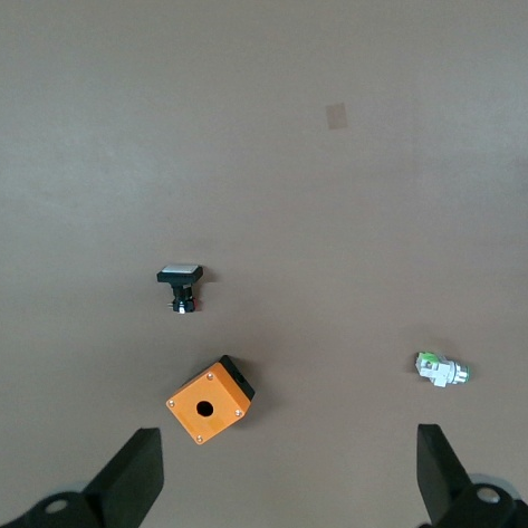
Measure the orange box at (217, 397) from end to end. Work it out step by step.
True size: about 9.4 cm
Edges: (182, 424), (243, 378)
Size in the image = sqrt((243 - 182)^2 + (424 - 378)^2) = 76 px
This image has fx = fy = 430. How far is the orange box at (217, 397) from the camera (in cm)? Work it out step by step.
Distance from the camera = focal length * true size / size in the image = 430 * 9.4 / 76 = 53.2 cm
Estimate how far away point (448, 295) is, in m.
0.557
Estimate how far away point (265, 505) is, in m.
0.628
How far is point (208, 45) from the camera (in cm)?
52.6
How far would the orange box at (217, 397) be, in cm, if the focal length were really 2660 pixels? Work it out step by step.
Distance from the camera = focal length * true size / size in the image = 2660 * 9.4 / 76 = 329.0 cm
